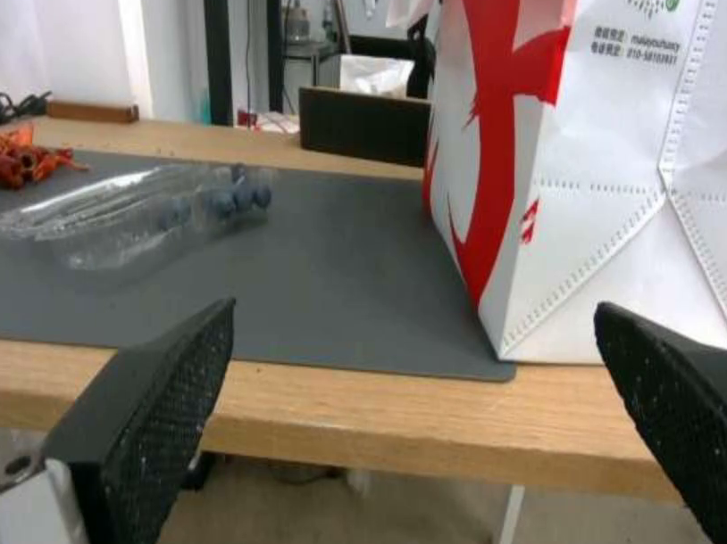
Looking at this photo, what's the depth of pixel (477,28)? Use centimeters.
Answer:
Around 31.6 centimeters.
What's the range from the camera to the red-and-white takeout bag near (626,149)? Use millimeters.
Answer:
Around 256 millimeters.
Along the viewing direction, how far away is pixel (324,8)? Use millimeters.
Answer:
Around 2433 millimeters.
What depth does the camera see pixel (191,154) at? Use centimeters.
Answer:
Around 68.1 centimeters.
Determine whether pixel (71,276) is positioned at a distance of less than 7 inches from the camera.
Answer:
No.
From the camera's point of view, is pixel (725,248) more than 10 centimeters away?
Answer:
Yes.
